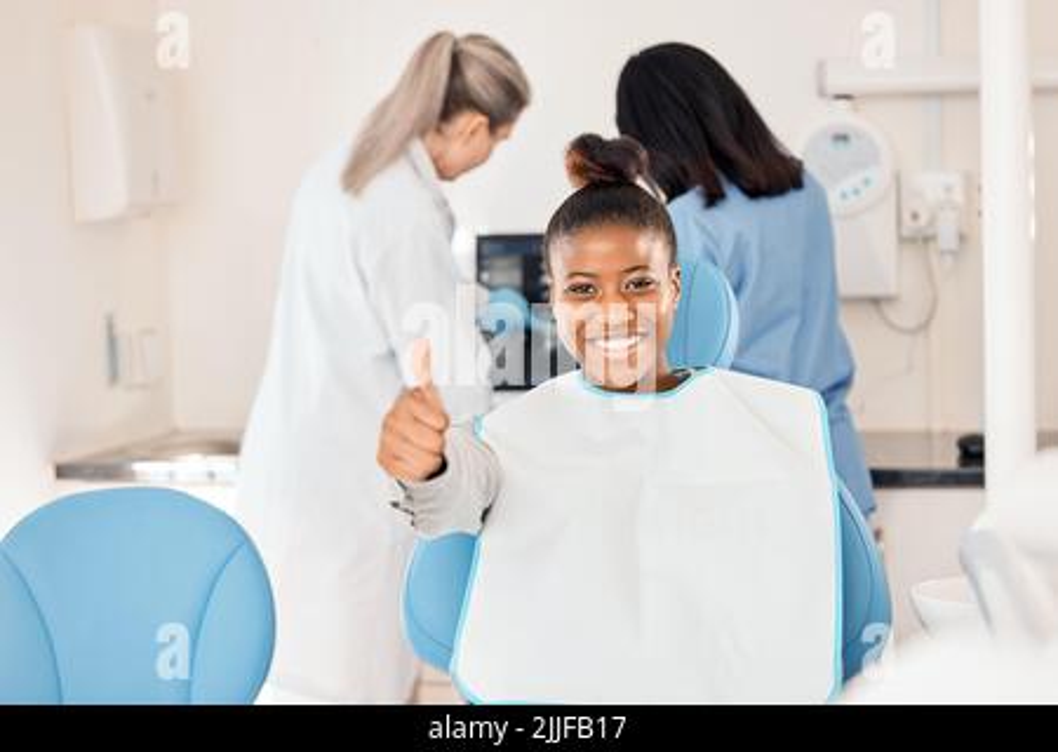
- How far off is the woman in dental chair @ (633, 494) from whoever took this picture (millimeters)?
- 3509 mm
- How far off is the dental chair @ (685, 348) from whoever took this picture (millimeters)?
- 3487 mm
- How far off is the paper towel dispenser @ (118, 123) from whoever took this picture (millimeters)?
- 4840 mm
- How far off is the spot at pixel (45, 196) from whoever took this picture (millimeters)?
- 4686 mm
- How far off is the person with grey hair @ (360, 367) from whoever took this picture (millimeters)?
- 4435 mm
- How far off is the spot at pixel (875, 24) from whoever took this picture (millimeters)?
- 4653 mm
